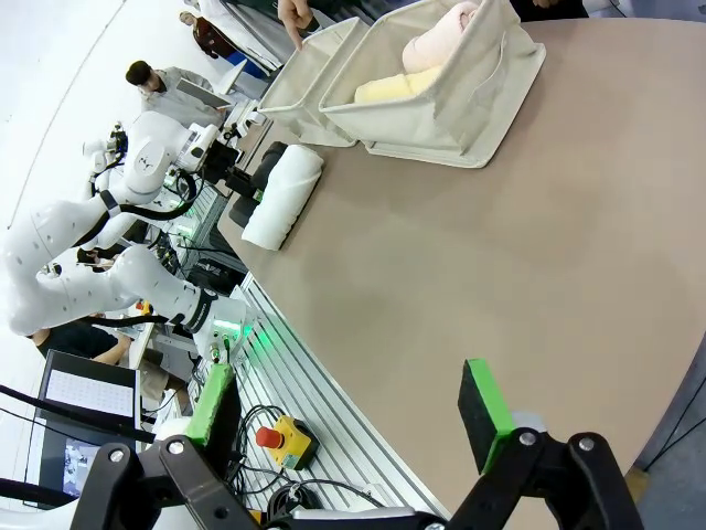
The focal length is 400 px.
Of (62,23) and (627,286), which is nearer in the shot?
(627,286)

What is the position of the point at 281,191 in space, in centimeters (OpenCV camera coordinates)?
(-13.6, -15.3, 73.0)

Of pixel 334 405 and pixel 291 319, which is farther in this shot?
pixel 334 405

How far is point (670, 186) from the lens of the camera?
0.271 m

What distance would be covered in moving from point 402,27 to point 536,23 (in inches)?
8.88

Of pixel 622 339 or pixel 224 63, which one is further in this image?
pixel 224 63

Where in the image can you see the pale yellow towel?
(392,89)

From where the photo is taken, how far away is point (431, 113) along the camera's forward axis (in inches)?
15.56

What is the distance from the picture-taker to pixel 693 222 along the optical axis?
246 mm

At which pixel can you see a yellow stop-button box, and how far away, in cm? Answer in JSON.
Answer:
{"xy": [281, 443], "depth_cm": 67.8}

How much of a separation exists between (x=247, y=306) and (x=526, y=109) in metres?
0.912

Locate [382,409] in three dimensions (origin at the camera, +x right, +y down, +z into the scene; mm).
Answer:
(32, 153, 431)

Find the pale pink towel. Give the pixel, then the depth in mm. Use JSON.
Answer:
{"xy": [436, 45], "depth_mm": 473}

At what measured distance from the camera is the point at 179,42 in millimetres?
3686

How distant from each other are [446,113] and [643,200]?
0.224m

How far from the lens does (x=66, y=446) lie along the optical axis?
76.5cm

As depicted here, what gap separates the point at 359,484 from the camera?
584mm

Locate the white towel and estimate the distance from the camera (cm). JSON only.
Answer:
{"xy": [281, 198], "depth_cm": 73.3}

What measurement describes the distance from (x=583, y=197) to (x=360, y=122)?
1.051 feet

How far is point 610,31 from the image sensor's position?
0.363m

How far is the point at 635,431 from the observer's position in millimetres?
232
